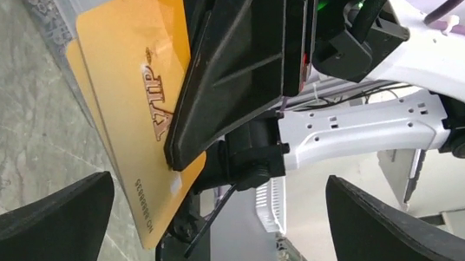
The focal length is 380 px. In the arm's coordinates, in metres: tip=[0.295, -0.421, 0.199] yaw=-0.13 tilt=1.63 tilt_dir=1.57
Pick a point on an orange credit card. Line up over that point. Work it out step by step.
Orange credit card: at (133, 32)
Where the gripper would land: (184, 192)
Error right in the picture ≈ -0.067 m
Error up in the picture ≈ 0.001 m
Picture right, in the arm's axes = (cos(yaw), sin(yaw)) = (cos(-0.13), sin(-0.13)) = (0.992, -0.130)
Picture up, in the arm's axes = (-sin(yaw), cos(yaw)) = (0.130, 0.992)
Move = error right · picture right + error up · picture up = -0.067 · (0.992, -0.130) + 0.001 · (0.130, 0.992) = (-0.066, 0.010) m
Goal = tip + move = (0.295, -0.421) + (-0.066, 0.010) = (0.229, -0.411) m
Length of the move = √((-0.066)² + 0.010²) = 0.067 m
Lined up already (within 0.02 m)? 0.067 ≥ 0.02, so no
